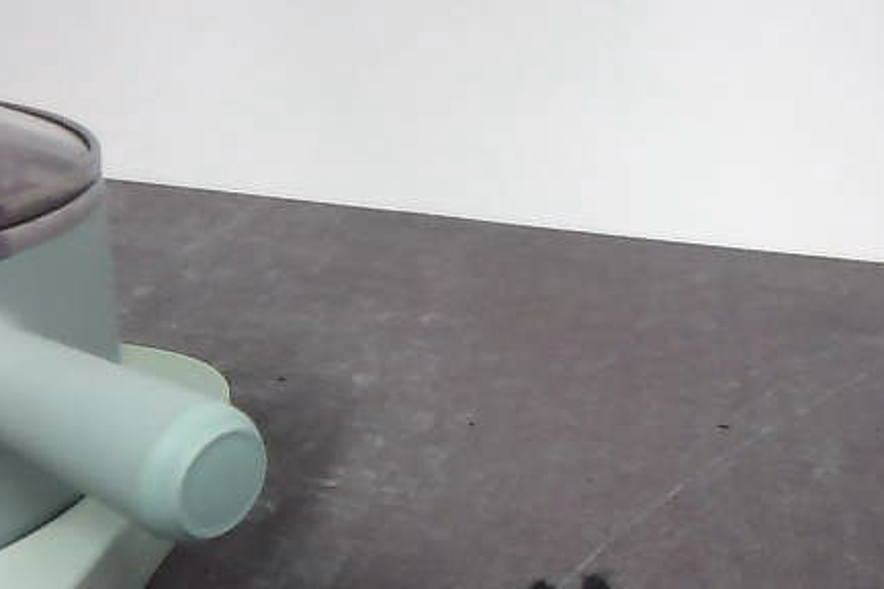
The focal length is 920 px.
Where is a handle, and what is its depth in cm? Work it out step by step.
Location: (164, 452)
Edge pixels: (72, 483), (118, 365)
Apparent span = √((118 − 72)² + (483 − 365)²) = 127 px
Real span ≈ 2.8 cm
Distance = focal length × real span / apparent span = 920 × 2.8 / 127 = 20.3 cm
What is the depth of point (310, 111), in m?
0.71
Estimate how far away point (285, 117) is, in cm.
71.1
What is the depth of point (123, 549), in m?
0.27
